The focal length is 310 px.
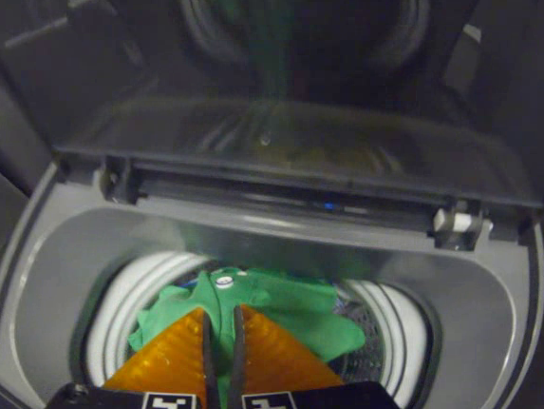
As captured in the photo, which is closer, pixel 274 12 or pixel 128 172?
pixel 274 12

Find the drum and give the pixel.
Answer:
(119, 308)

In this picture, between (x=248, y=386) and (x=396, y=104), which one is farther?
(x=396, y=104)

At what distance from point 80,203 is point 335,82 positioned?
0.569 feet

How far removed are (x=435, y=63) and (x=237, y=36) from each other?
8.5cm

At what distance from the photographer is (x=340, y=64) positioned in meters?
0.113

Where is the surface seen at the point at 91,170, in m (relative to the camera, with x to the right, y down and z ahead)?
(-0.129, -0.027, 0.191)

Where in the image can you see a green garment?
(275, 313)

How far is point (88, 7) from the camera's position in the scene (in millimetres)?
88

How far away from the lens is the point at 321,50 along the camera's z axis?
109 millimetres

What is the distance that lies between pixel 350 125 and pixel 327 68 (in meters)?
0.035

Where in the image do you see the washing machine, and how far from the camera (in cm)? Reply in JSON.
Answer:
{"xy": [34, 308], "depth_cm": 14.1}

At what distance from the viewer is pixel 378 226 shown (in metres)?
0.164

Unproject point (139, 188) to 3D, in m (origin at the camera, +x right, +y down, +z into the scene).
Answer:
(-0.084, -0.011, 0.182)

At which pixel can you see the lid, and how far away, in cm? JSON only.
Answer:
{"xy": [275, 32], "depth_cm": 10.6}

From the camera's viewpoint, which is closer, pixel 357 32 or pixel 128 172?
pixel 357 32

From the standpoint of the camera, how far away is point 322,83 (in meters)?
0.123

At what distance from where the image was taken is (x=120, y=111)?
155 millimetres

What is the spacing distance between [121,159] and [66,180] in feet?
0.173

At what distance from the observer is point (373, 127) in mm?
139

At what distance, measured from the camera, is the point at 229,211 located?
0.171 m
